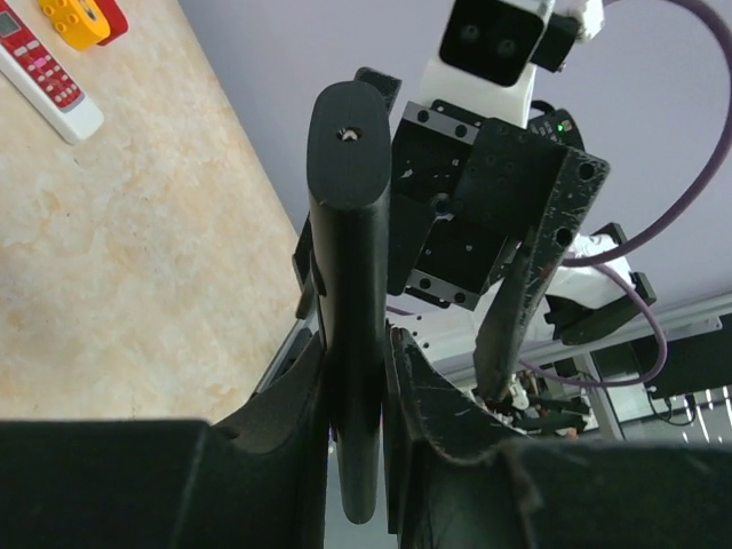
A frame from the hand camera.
distance from camera to the surface at (198, 263)? [m]
Roughly 0.567 m.

How far does the camera sit from the surface at (563, 24)? [m]
Roughly 0.219 m from the viewpoint.

Guess how far the surface at (308, 416) is from the lens. [m]
It's roughly 0.086 m from the lens.

Is distance camera to the surface at (368, 313) smaller than 0.21 m? Answer yes or no.
Yes

How far would I have to move to get from the surface at (468, 151) to the surface at (112, 207) in a straight line? [m]
Around 0.367 m.

